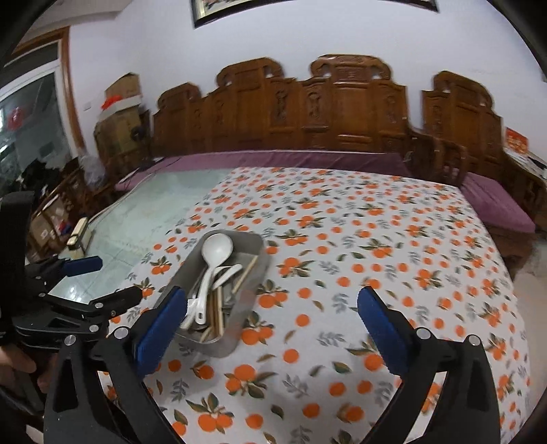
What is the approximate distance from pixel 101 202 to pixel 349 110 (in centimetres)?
202.0

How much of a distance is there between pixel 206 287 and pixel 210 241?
9.9 cm

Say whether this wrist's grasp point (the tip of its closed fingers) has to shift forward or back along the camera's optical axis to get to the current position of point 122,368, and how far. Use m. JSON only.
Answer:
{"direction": "back", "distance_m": 0.082}

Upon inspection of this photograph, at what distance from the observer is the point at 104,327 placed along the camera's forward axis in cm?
9.7

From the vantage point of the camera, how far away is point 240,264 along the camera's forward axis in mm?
360

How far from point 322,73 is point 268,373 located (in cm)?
145.3

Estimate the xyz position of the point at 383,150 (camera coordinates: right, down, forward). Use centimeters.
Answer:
(67.2, -48.4, 107.8)

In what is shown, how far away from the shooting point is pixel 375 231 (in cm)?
40.5

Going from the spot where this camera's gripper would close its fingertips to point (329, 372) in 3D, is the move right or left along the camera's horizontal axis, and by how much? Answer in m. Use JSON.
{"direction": "right", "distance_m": 0.070}

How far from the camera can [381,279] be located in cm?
31.1

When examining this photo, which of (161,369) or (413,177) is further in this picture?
(413,177)

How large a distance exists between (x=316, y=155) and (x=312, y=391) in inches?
44.42

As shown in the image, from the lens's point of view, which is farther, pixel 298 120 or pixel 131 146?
pixel 131 146

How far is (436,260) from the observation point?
31.5 cm

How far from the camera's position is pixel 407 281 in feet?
0.970

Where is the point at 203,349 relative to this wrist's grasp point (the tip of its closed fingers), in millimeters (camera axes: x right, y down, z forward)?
(-90, 116, 100)

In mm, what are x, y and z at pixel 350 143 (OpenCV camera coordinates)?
(477, -531, 1144)

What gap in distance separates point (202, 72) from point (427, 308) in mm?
1888

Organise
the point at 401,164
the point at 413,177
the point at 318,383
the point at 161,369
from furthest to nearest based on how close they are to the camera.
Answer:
the point at 401,164 > the point at 413,177 > the point at 161,369 > the point at 318,383

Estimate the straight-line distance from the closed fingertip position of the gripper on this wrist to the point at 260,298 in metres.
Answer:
0.203

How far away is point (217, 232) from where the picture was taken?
15.21 inches

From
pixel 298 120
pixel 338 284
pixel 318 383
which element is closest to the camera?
pixel 318 383

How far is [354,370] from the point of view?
0.676 feet

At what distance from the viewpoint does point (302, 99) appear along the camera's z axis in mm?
1140

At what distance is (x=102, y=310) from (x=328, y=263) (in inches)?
13.15

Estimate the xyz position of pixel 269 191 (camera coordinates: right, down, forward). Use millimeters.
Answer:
(-9, -113, 600)

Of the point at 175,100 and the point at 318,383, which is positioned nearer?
the point at 318,383
